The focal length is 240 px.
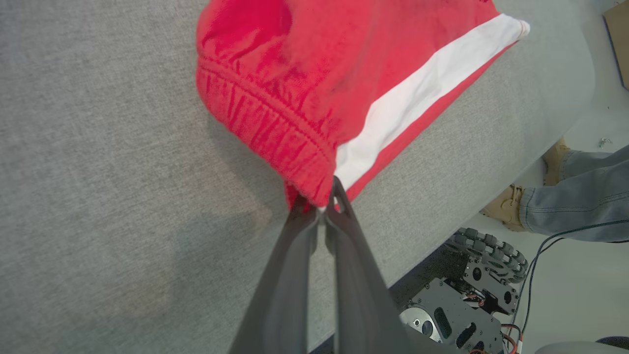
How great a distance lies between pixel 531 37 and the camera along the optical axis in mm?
284

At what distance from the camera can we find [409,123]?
0.585 feet

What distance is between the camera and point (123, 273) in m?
0.112

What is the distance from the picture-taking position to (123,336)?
0.363ft

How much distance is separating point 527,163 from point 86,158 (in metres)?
0.390

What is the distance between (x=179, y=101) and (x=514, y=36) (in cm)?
31.3

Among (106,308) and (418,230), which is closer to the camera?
(106,308)

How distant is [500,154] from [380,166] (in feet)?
0.544

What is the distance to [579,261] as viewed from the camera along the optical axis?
2.479 feet

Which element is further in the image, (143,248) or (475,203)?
(475,203)

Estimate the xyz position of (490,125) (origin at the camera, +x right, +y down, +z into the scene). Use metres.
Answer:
(0.174, -0.043, 0.232)

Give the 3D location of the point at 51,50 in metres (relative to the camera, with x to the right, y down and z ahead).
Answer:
(-0.127, -0.057, 0.107)

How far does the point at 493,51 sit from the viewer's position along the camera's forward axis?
222 mm

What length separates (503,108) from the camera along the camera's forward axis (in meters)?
0.244

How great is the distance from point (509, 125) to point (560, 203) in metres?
0.546

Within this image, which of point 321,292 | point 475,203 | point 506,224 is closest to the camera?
point 321,292

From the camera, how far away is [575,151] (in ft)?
2.628
